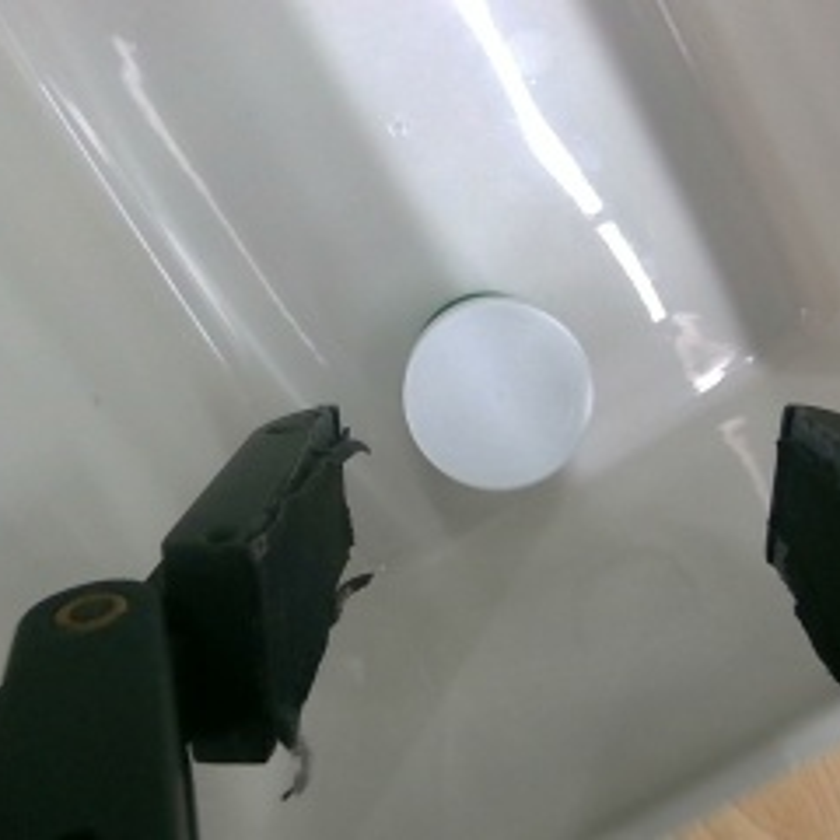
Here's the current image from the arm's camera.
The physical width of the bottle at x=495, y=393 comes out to 4.1 centimetres.
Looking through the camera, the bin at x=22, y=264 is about 15.5 centimetres away.
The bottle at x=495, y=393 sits 16.0 centimetres from the camera.
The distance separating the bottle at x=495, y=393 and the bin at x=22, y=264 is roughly 10.0 centimetres.
